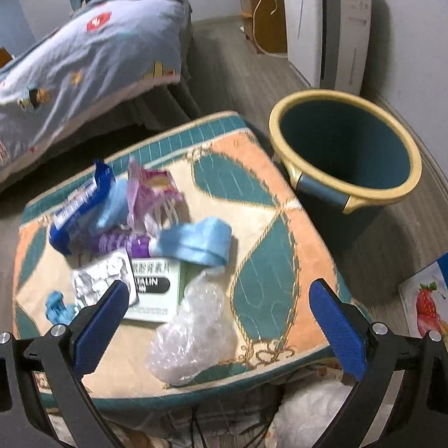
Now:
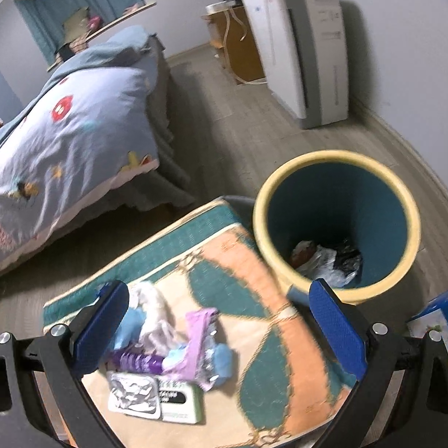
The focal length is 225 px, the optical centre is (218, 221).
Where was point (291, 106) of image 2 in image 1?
[307, 76]
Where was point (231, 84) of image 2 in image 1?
[252, 52]
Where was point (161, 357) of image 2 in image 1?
[149, 237]
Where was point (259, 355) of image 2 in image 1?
[262, 244]
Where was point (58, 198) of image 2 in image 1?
[69, 104]
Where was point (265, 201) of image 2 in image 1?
[280, 113]
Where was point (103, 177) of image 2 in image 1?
[123, 83]
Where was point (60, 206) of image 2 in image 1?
[69, 112]
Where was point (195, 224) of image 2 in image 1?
[208, 126]
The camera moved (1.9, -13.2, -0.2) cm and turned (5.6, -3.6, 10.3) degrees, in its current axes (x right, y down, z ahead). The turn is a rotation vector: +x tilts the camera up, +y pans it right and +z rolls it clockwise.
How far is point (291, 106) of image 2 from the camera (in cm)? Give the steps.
Match in image 1: (307, 76)
Lens distortion: too large to triangulate
Estimated depth: about 78.6 cm
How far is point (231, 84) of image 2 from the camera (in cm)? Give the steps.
Match in image 1: (252, 52)
Lens distortion: too large to triangulate
Estimated depth: about 123.4 cm
